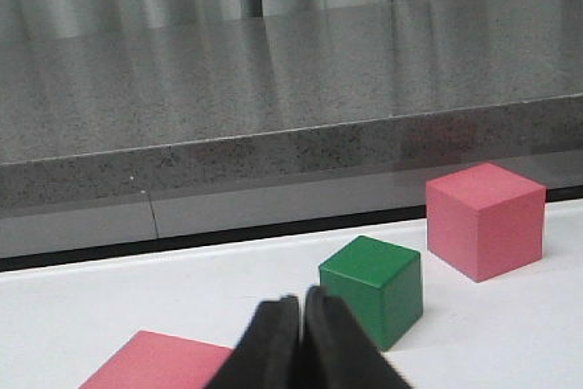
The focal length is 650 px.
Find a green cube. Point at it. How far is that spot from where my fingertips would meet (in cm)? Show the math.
Where the fingertips would meet: pixel (297, 378), depth ≈ 11.6 cm
Green cube: pixel (374, 286), depth ≈ 39.3 cm
Ahead = object depth − fingertip depth = 39.3 − 11.6 = 27.7 cm
Right of the fingertips ≈ 4.6 cm
Down from the fingertips ≈ 2.3 cm
Distance = √(ahead² + right² + down²) = √(27.7² + 4.6² + 2.3²) = 28.2 cm
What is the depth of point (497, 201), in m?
0.45
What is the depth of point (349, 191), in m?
0.56
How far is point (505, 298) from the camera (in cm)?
45.1
